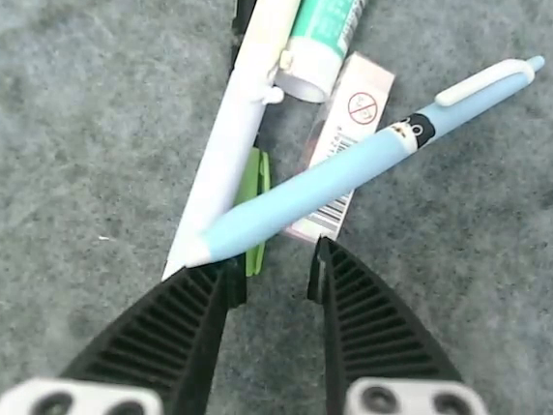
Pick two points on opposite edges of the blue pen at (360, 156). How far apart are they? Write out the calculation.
Physical span ≈ 1.1 cm
Edges: (354, 144), (372, 178)
Apparent span = √((372 - 354)² + (178 - 144)²) = 38 px
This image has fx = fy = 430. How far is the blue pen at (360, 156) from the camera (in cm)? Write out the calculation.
Distance = focal length × physical span / apparent span = 430 × 1.1 / 38 = 12.4 cm
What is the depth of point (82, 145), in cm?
13.0
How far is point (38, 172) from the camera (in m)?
0.13
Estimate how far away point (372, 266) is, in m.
0.14
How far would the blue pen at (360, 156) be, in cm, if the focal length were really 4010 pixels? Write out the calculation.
Distance = focal length × physical span / apparent span = 4010 × 1.1 / 38 = 116.1 cm
